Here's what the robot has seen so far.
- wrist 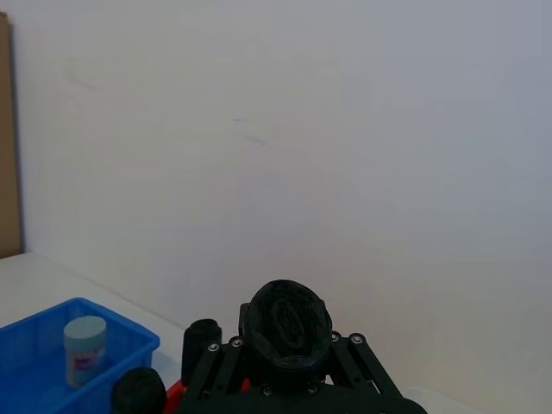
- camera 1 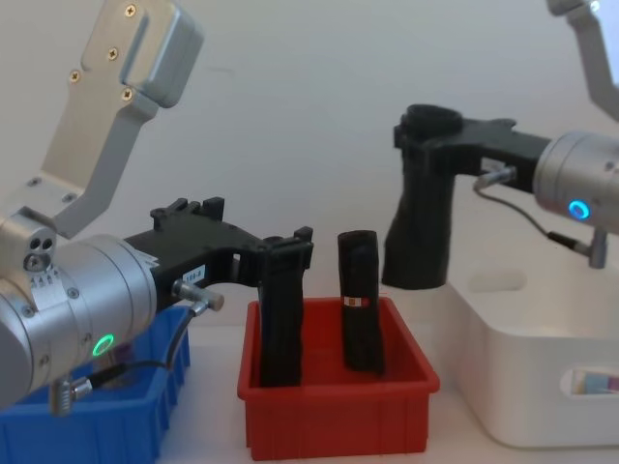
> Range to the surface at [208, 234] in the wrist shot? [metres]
About 0.536 m.
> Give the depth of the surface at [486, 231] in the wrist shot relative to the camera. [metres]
About 0.357 m.
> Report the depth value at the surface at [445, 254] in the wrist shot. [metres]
About 0.379 m.
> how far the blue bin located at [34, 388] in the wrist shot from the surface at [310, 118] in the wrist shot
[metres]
About 0.498 m.
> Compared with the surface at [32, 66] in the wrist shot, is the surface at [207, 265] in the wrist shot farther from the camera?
No.
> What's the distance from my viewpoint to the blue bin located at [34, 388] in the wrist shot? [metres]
About 0.437 m.
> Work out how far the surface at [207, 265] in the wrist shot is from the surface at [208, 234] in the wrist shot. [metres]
About 0.052 m.
